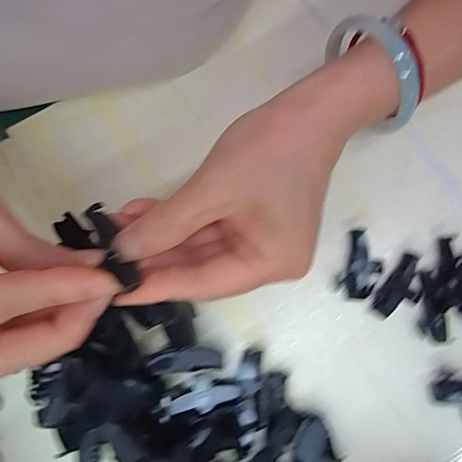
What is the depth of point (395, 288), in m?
0.226
